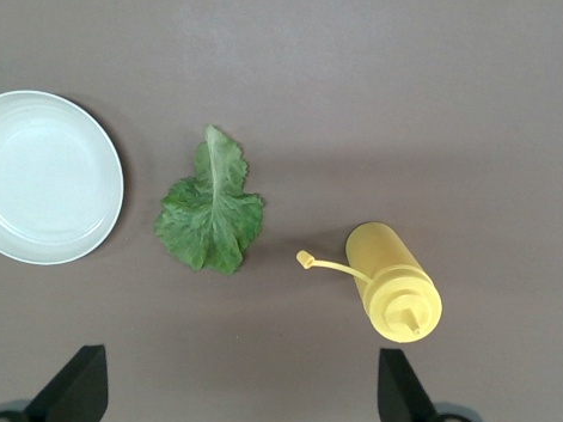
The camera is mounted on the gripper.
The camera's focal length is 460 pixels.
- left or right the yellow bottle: Right.
